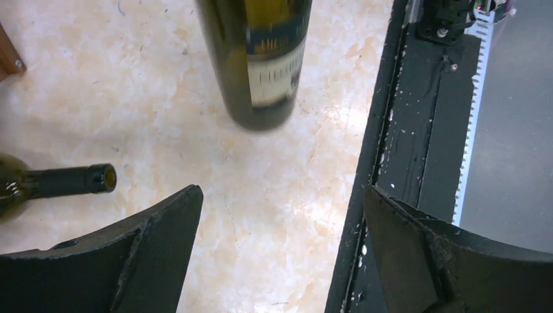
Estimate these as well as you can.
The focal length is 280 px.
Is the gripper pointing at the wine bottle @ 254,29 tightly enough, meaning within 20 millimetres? No
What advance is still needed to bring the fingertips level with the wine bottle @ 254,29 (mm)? The wine bottle @ 254,29 is 70 millimetres ahead.
